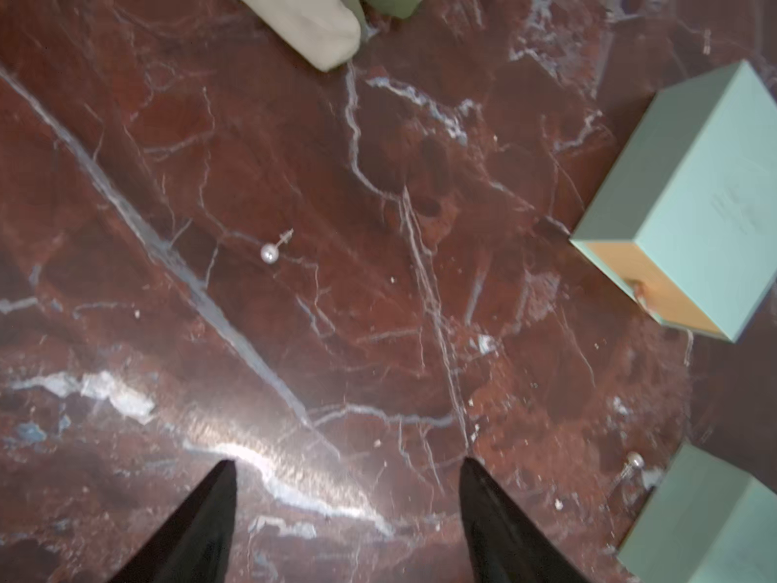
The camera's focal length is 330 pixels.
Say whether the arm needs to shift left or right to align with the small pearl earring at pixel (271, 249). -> Left, judging by the image.
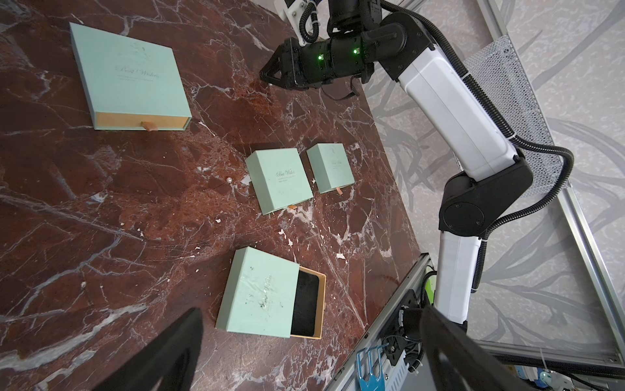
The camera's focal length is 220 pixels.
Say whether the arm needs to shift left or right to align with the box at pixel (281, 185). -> Left, judging by the image.
